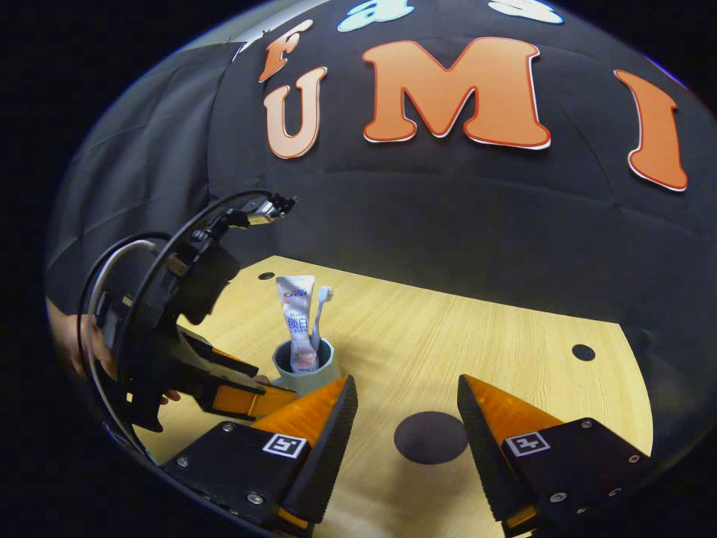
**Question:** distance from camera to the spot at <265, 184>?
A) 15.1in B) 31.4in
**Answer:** B

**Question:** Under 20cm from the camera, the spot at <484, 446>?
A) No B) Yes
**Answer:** B

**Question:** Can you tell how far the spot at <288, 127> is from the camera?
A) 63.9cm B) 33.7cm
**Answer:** A

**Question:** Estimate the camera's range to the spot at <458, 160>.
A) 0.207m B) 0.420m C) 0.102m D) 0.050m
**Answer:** B

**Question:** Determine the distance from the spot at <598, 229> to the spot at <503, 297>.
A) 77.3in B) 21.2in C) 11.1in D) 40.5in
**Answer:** C

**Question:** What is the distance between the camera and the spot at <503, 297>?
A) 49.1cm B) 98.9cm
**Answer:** A

